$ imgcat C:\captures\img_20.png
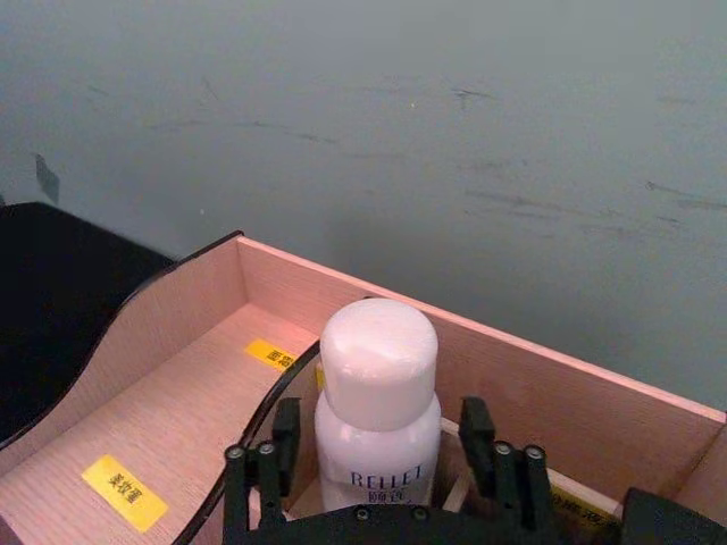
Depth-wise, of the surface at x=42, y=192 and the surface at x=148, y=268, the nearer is the surface at x=148, y=268.
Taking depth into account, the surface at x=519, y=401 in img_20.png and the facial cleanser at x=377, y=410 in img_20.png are 11.9 centimeters apart.
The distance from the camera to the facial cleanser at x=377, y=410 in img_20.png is 13.0 centimeters.
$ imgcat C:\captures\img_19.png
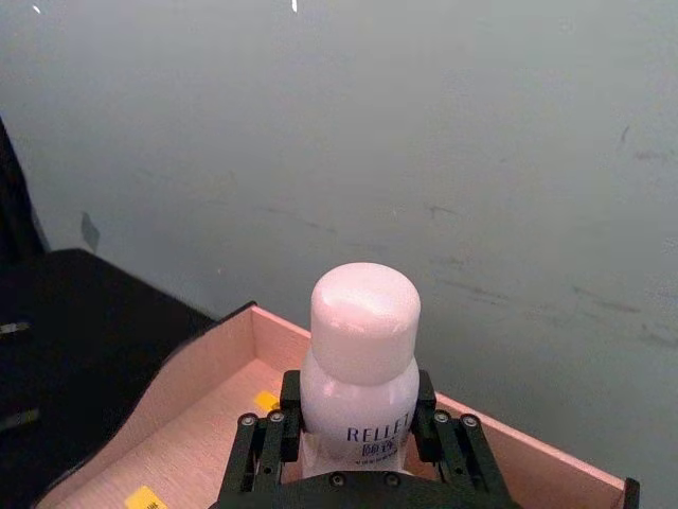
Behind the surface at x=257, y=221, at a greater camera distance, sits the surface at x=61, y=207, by 30.7 centimeters.
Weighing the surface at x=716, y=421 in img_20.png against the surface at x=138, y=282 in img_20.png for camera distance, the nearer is the surface at x=716, y=421 in img_20.png.
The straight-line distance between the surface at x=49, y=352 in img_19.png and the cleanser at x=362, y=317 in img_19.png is 53.7 centimeters.
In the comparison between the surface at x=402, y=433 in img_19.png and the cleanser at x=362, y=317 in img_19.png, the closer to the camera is the cleanser at x=362, y=317 in img_19.png.
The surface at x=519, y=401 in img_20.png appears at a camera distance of 22.0 centimeters.
